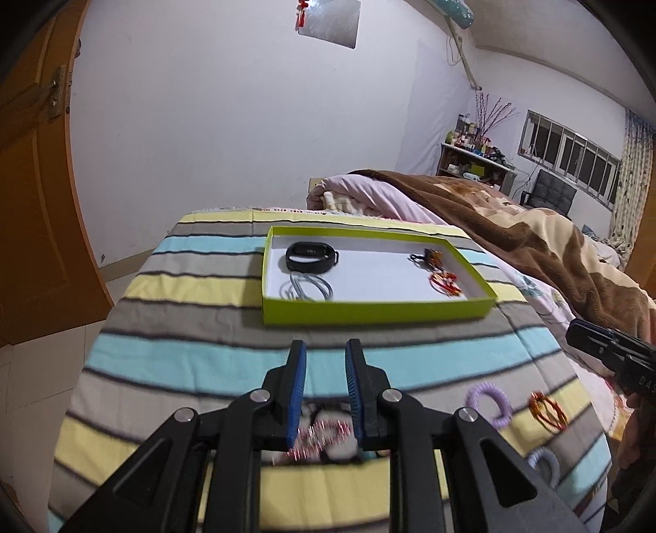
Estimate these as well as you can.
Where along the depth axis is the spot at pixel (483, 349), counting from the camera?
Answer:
24cm
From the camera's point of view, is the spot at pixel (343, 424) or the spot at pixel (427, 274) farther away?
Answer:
the spot at pixel (427, 274)
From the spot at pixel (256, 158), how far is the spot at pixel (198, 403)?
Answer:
126cm
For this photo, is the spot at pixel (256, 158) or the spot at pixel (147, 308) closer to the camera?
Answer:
the spot at pixel (147, 308)
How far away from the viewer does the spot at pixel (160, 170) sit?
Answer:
89cm
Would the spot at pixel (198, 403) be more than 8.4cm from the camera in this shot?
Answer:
yes
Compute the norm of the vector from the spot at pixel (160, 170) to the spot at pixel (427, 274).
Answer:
117cm
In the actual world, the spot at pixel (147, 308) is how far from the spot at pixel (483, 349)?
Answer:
37cm
